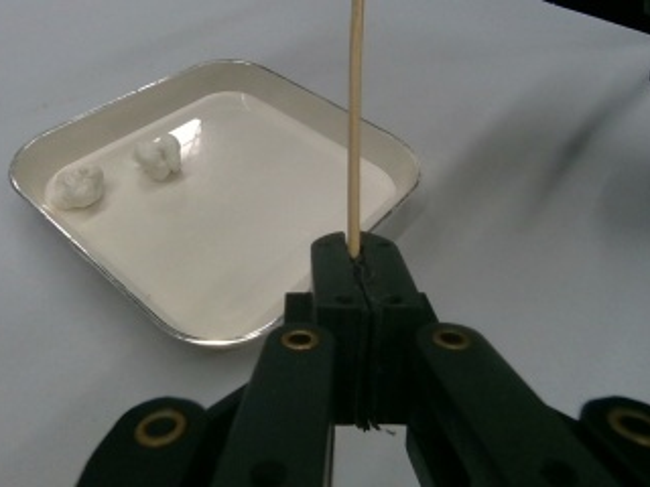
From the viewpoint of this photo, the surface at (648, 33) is 425 mm away.
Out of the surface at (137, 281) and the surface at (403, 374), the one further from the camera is the surface at (137, 281).
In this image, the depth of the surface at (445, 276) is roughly 201 mm.
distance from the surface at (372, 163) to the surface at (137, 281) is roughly 134 mm
